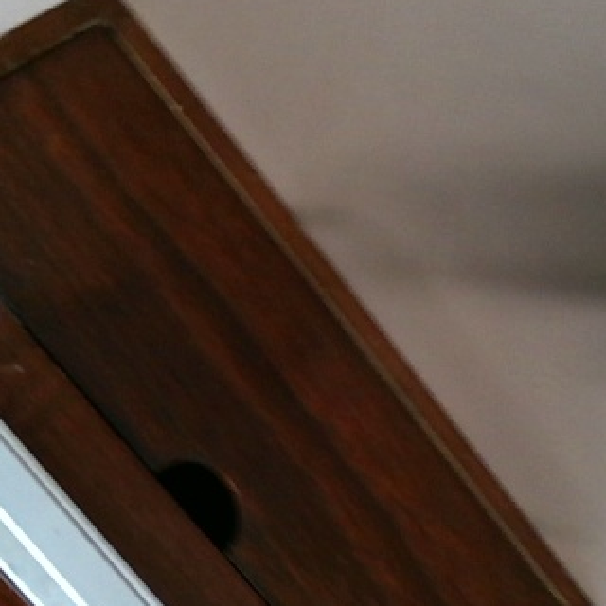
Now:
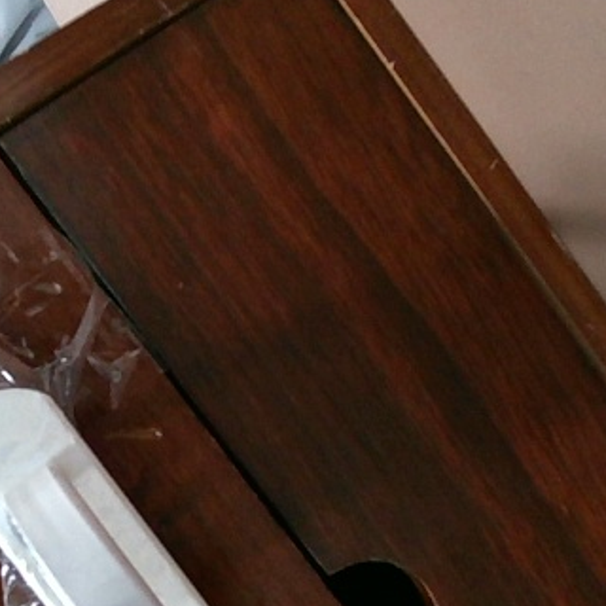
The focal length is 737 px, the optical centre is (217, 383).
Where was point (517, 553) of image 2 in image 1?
[292, 451]
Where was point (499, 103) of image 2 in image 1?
[253, 133]
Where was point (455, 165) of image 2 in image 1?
[227, 177]
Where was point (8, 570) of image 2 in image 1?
out of view
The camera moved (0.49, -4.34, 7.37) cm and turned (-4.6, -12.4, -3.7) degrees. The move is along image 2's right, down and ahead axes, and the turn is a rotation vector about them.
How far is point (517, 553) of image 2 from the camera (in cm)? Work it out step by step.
Match in image 1: (292, 451)
Lens distortion: small
Without the rotation = (292, 451) rotated by (4.6, 12.4, 3.7) degrees = (456, 403)
Shift in y = 403 − 553 = -150 px
Pixels from centre = 403 − 383 = 20 px
Depth = (focal length × move down − pixels from centre × move ahead) ÷ shift = (737 × (-4.34) − 20 × 7.37) ÷ (-150) = (-3198.58 − 147.4) ÷ (-150) = -3345.98 ÷ (-150) = 22.3 cm
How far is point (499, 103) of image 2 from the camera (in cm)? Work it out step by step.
Match in image 1: (253, 133)
Lens distortion: small
Without the rotation = (253, 133) rotated by (4.6, 12.4, 3.7) degrees = (441, 62)
Shift in x = 441 − 499 = -58 px
Pixels from centre = 441 − 217 = 224 px
Depth = (focal length × move right − pixels from centre × move ahead) ÷ shift = (737 × 0.49 − 224 × 7.37) ÷ (-58) = (361.13 − 1650.88) ÷ (-58) = -1289.75 ÷ (-58) = 22.2 cm
